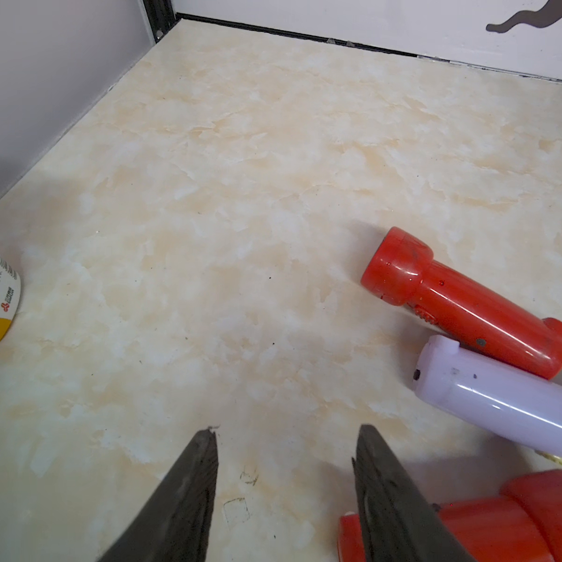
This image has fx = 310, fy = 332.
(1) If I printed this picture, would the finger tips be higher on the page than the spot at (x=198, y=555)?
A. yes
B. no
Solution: A
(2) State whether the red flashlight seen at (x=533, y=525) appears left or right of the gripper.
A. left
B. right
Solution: B
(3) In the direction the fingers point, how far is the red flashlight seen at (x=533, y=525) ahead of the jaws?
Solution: 0.012m.
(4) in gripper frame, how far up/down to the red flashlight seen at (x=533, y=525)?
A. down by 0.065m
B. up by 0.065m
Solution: A
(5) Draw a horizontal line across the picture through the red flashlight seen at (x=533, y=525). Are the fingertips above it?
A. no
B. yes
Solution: B
